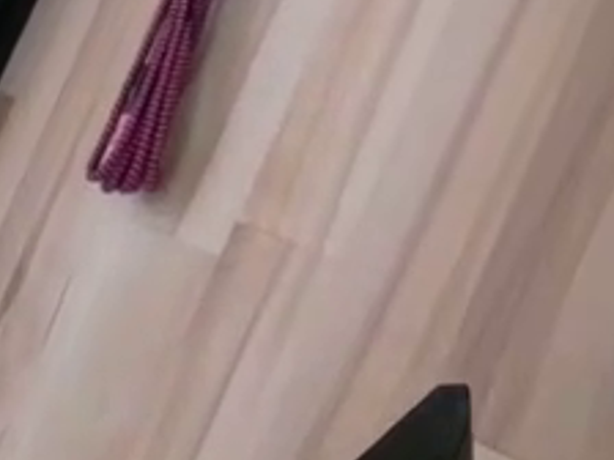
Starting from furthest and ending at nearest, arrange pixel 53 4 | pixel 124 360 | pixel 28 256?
pixel 53 4, pixel 28 256, pixel 124 360

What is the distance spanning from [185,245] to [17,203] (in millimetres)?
93

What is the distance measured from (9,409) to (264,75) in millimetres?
149

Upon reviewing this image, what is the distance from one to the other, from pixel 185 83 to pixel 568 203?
0.503 feet

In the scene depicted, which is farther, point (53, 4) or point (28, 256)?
point (53, 4)

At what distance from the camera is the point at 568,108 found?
23.7 centimetres

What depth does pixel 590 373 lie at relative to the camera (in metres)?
0.211

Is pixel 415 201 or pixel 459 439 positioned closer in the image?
pixel 459 439

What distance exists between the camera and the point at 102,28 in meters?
0.372

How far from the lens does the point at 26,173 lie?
14.62 inches

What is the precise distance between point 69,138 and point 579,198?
0.210 m

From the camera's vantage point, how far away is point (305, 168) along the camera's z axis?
28.8cm

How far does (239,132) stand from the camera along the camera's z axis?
0.310m

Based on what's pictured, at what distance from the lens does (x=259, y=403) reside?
270 mm

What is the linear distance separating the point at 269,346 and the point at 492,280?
0.246 feet

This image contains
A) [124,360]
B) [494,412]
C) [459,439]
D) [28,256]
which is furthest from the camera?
[28,256]

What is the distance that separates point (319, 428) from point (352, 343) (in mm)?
26

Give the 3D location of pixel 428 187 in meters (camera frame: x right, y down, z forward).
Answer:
(0.036, -0.012, 0.257)

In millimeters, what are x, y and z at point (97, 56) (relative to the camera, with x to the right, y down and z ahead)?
(-78, -67, 369)

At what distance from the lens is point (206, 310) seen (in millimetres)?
294

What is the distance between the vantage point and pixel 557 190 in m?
0.232

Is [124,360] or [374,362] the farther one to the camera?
[124,360]

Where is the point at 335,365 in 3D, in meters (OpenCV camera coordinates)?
(0.009, 0.039, 0.258)
